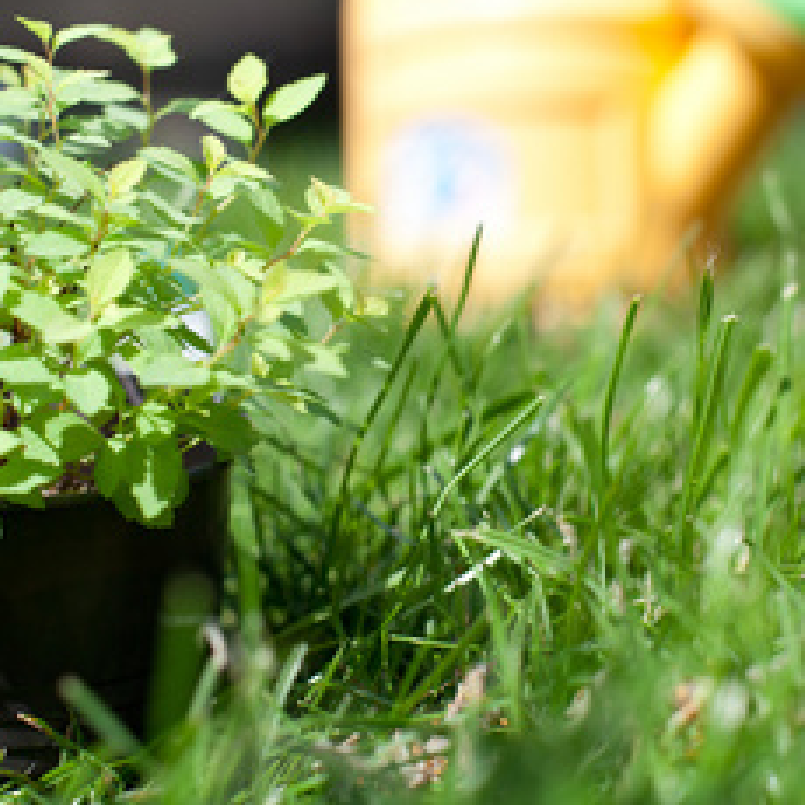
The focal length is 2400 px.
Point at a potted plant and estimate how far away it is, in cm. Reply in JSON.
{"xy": [22, 355], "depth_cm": 61.8}
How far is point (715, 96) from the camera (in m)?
1.023
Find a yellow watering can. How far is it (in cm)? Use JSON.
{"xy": [582, 54], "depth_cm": 103.0}
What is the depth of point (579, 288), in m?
1.040
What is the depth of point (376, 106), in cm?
108.0
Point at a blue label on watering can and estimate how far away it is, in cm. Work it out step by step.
Location: (446, 180)
Edges: (383, 208), (512, 155)
Size in the image = sqrt((512 - 383)^2 + (208 - 155)^2) = 139 px
Actual size: about 6.1 cm
Depth = focal length * actual size / size in the image = 2400 * 6.1 / 139 = 105.3 cm
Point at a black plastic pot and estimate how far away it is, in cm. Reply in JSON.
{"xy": [12, 614], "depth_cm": 62.3}
